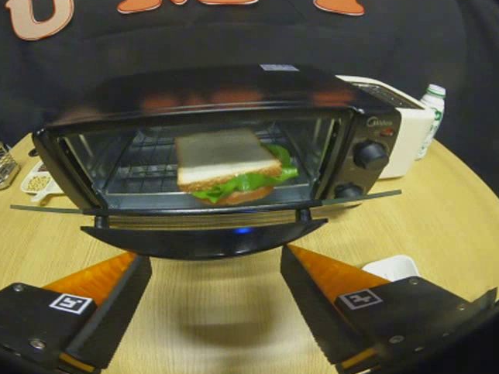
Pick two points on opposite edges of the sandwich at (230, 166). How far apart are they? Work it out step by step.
Physical span ≈ 13.0 cm
Edges: (178, 173), (291, 160)
Apparent span = √((291 - 178)² + (173 - 160)²) = 114 px
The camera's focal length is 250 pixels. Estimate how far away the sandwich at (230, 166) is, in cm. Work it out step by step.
Depth = focal length · physical span / apparent span = 250 · 13.0 / 114 = 28.5 cm
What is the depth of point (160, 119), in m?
0.21
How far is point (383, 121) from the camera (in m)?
0.21
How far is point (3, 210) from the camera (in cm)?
38.2
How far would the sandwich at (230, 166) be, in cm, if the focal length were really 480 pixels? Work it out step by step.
Depth = focal length · physical span / apparent span = 480 · 13.0 / 114 = 54.7 cm
